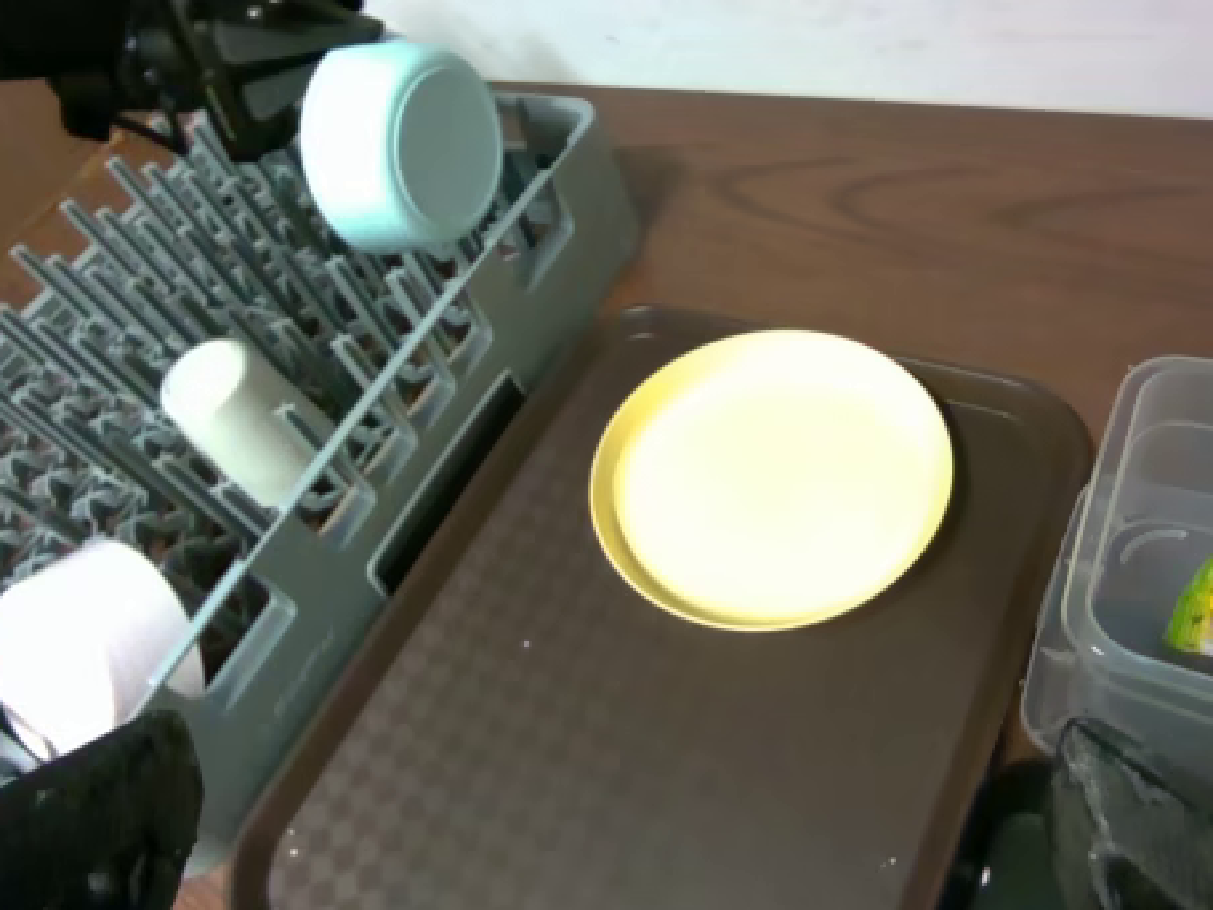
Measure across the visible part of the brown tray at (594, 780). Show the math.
Real size ≈ 30.0 cm
Edges: (402, 588), (981, 779)
Apparent size = √((981 − 402)² + (779 − 588)²) = 610 px
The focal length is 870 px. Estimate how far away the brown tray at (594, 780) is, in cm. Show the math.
Distance from the camera = focal length × real size / apparent size = 870 × 30.0 / 610 = 42.8 cm
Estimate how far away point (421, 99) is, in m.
0.41
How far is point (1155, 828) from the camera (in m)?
0.08
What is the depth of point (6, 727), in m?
0.46
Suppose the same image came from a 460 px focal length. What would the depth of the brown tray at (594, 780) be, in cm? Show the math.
Distance from the camera = focal length × real size / apparent size = 460 × 30.0 / 610 = 22.6 cm
